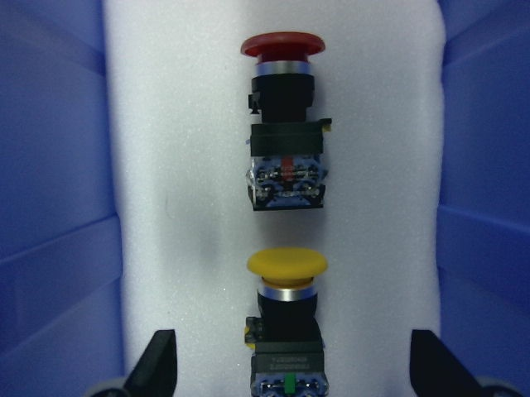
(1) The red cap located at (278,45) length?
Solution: 1.4 in
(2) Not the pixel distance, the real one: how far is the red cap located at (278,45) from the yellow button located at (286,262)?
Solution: 3.9 in
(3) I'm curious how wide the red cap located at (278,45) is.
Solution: 0.4 in
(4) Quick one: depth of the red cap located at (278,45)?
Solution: 6.4 in
